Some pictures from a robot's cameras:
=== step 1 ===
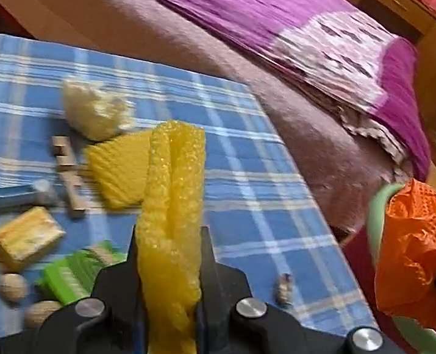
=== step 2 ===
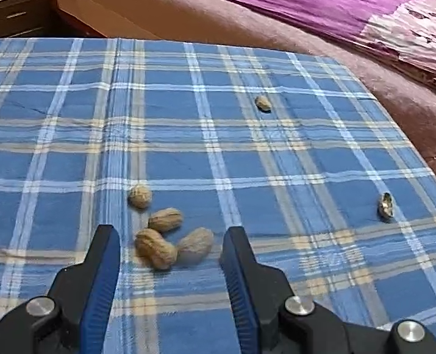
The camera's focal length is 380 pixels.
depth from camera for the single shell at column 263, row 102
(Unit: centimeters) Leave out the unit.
40.2

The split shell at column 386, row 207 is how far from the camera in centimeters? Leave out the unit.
31.0

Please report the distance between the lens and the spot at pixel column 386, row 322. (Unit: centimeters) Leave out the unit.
22.9

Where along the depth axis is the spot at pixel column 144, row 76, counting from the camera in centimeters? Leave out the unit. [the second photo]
41.8

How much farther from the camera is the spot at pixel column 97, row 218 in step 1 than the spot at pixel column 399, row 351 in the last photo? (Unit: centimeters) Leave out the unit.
20.5

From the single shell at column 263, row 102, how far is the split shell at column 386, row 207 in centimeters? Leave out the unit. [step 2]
17.4

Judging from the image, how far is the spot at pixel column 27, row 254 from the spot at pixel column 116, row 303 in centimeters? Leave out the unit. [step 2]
7.0

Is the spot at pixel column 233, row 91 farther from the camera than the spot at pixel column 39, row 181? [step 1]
yes

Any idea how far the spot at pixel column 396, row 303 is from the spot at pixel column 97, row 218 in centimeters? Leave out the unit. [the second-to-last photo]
21.1

